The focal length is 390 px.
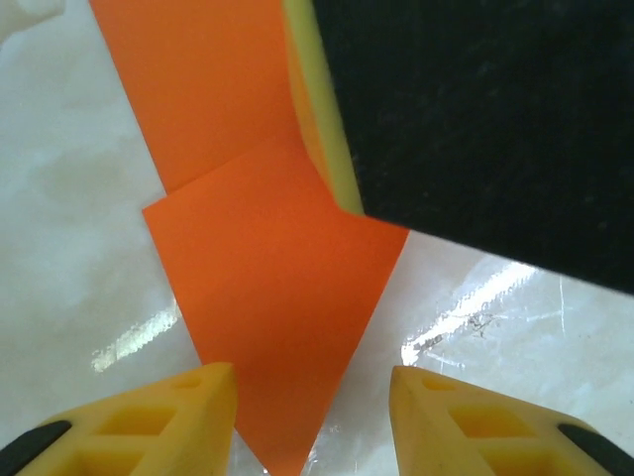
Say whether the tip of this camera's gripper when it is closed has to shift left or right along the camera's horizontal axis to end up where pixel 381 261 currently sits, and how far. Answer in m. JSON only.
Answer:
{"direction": "right", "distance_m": 0.020}

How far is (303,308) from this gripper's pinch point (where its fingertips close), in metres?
0.02

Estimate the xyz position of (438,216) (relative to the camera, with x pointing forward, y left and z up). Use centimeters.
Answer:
(4.1, -1.4, 0.3)

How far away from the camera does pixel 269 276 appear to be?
11.1 centimetres

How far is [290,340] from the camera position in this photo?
11.1 centimetres

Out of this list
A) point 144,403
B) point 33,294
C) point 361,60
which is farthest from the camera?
point 33,294

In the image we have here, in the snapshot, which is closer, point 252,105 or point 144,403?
point 144,403

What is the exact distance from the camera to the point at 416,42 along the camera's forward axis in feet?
0.11

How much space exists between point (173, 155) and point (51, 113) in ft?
0.12

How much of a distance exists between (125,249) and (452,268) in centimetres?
9.5

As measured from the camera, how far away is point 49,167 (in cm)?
10.8

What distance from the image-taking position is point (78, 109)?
10.8cm

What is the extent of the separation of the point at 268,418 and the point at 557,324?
9.2 cm

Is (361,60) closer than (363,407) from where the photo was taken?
Yes

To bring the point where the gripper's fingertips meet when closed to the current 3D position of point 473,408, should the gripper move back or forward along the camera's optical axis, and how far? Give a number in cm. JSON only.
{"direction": "back", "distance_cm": 2.4}

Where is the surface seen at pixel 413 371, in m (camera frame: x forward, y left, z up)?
(0.085, -0.023, -0.028)

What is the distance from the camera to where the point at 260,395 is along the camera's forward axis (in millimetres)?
110

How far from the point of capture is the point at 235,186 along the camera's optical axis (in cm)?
11.1

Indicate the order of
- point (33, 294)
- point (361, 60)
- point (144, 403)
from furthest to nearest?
point (33, 294), point (144, 403), point (361, 60)

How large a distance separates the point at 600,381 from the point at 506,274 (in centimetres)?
4.6

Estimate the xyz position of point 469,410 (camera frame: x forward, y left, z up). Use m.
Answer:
(0.070, -0.029, -0.031)

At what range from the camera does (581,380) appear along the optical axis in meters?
0.12

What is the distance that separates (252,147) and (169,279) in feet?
0.14

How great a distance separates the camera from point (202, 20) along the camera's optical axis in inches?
4.31

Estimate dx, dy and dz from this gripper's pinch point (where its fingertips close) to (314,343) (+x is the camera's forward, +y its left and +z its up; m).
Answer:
(0.018, 0.000, 0.005)

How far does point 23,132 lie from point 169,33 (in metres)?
0.05
